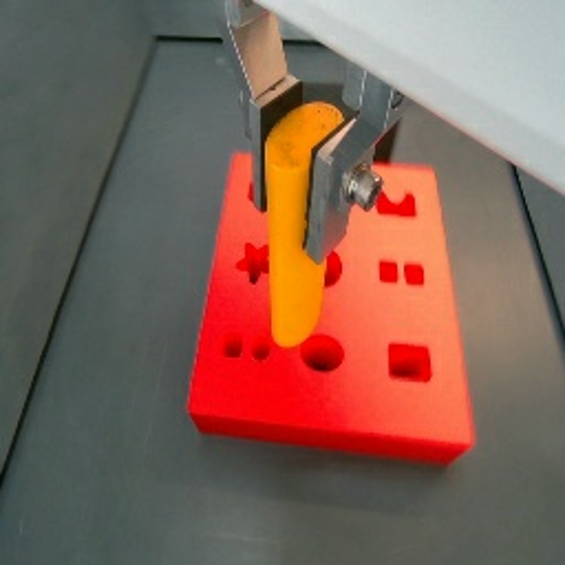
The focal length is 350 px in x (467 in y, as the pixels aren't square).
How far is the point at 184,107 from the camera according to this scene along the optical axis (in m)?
0.51

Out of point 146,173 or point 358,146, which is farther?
point 146,173

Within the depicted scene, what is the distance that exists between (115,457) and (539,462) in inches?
14.95

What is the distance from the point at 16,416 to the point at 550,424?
49.5 cm

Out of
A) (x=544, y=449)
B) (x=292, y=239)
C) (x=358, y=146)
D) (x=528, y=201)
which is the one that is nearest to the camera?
(x=358, y=146)

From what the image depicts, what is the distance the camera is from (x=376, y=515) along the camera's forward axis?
0.951 ft

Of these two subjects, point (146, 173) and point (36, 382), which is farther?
point (146, 173)

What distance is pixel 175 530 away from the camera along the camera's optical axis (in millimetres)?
287

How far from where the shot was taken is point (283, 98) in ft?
0.43

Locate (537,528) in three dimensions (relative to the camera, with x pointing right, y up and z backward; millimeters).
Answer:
(216, -151, -284)

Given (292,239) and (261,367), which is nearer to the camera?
(292,239)

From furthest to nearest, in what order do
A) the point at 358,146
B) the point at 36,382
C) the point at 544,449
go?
the point at 36,382 → the point at 544,449 → the point at 358,146

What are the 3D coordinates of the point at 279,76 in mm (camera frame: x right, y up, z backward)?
(1, 59, -131)

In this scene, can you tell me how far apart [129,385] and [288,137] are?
282mm

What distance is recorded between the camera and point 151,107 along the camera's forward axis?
1.684 ft

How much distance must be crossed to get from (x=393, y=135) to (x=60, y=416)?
41.5 cm

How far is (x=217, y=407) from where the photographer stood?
28.0 centimetres

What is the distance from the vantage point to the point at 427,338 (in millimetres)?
301

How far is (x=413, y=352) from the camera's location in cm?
30.4

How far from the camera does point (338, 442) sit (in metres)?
0.29

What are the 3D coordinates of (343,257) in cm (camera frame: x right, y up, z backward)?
(6.6, 2.0, -33.7)

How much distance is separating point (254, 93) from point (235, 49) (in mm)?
13

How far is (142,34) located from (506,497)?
67.1 cm
